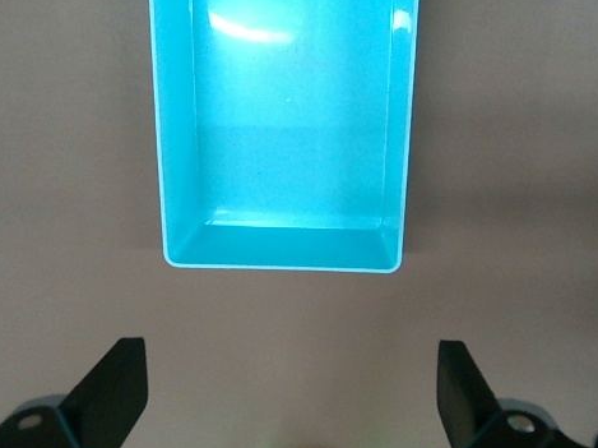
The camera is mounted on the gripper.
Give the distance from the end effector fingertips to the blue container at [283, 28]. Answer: Measured at the fingertips, my distance to the blue container at [283, 28] is 44.4cm.
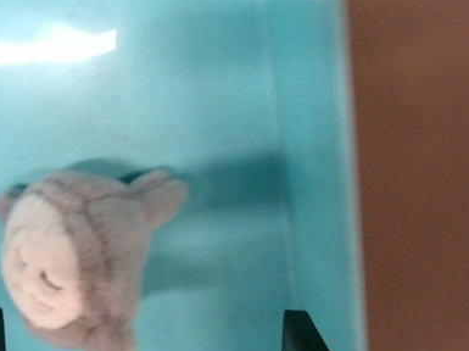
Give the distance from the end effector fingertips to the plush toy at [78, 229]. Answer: Measured at the fingertips, my distance to the plush toy at [78, 229] is 7.2cm.
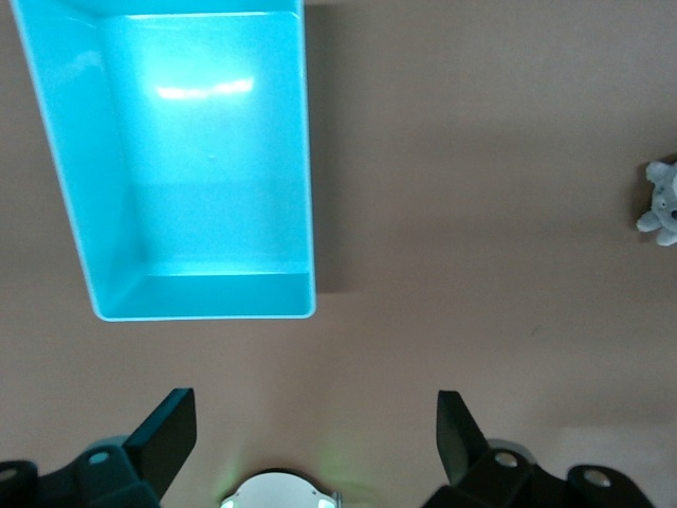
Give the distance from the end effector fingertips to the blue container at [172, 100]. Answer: Measured at the fingertips, my distance to the blue container at [172, 100] is 42.3cm.
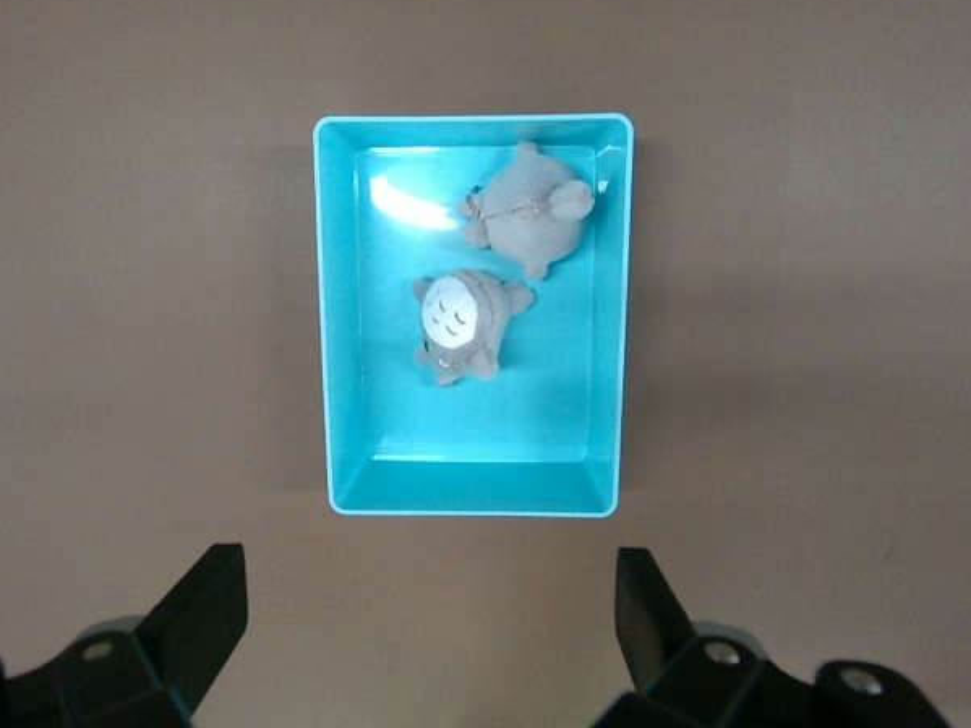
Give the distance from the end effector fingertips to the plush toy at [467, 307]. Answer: Measured at the fingertips, my distance to the plush toy at [467, 307] is 37.2cm.
